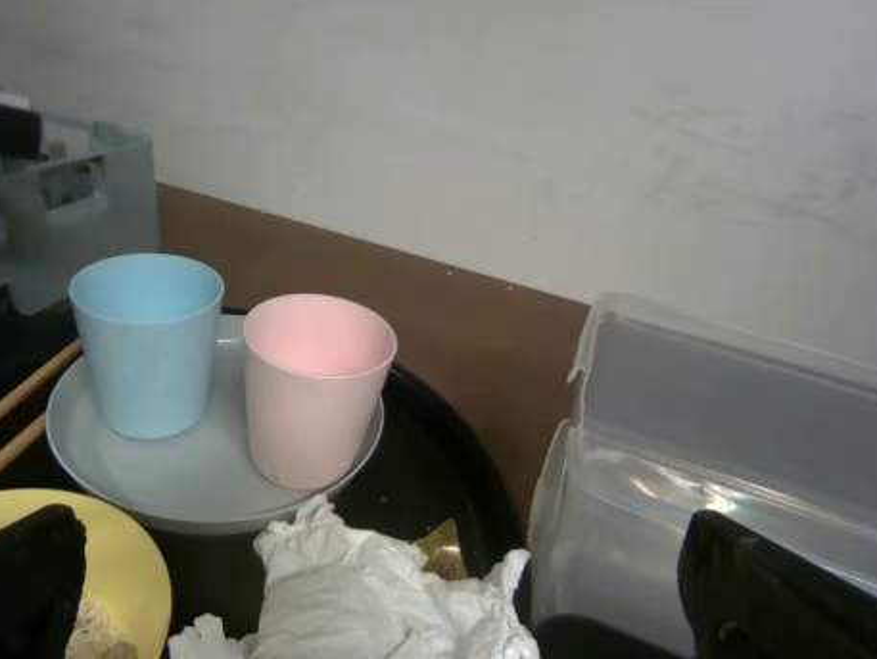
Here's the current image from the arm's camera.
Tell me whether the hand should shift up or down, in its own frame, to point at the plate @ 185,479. Down.
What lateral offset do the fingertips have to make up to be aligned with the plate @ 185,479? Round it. Left: 0.10 m.
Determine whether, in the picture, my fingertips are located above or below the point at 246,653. Above.
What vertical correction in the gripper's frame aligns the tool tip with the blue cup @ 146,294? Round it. Down: 0.07 m.
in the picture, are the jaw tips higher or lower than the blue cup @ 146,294 Lower.
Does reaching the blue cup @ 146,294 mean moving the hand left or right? Left.
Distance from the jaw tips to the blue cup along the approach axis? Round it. About 0.25 m.
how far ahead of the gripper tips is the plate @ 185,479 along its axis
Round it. About 0.19 m.
